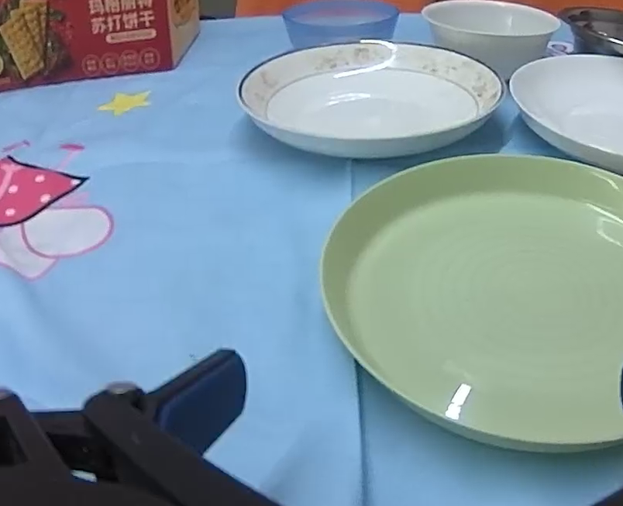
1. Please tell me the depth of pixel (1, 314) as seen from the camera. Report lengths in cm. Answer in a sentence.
The estimated depth of pixel (1, 314) from the camera is 24.3 centimetres.
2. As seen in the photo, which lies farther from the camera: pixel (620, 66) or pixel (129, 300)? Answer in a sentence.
In terms of distance to the camera, between pixel (620, 66) and pixel (129, 300) the larger belongs to pixel (620, 66).
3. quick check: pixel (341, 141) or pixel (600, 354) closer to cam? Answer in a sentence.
Of pixel (341, 141) and pixel (600, 354), nearest the camera position is pixel (600, 354).
